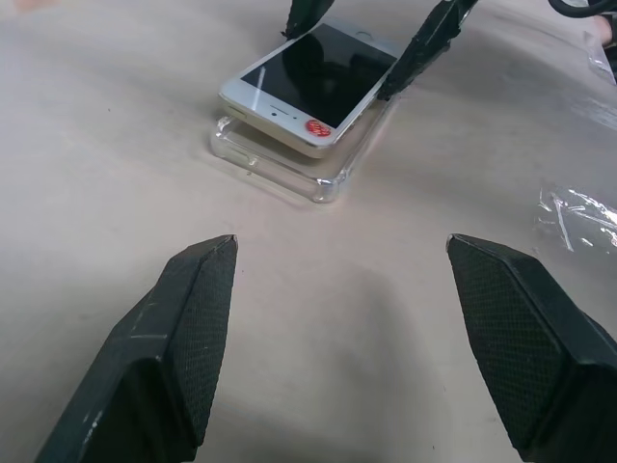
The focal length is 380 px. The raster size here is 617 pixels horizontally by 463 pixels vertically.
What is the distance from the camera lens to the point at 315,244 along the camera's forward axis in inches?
5.19

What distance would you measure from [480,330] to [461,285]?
17 millimetres

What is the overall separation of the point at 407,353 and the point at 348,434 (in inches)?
1.14

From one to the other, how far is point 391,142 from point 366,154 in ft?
0.062

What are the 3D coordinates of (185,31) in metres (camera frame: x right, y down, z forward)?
(-0.067, -0.110, 0.205)

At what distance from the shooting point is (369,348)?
108 mm

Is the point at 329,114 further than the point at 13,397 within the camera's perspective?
Yes

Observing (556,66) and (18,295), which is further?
(556,66)

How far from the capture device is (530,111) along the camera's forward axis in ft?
0.765

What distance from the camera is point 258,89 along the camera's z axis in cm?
16.3

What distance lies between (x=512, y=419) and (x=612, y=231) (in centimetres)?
14.6

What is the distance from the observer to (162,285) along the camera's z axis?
72 millimetres

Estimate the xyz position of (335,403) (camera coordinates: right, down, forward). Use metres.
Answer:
(0.007, 0.044, 0.097)

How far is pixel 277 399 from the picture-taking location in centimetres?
9.3

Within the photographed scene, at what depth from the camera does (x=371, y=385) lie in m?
0.102

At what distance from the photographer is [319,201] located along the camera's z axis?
0.145m

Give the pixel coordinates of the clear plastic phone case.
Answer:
[288, 170]

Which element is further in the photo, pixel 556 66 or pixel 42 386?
pixel 556 66
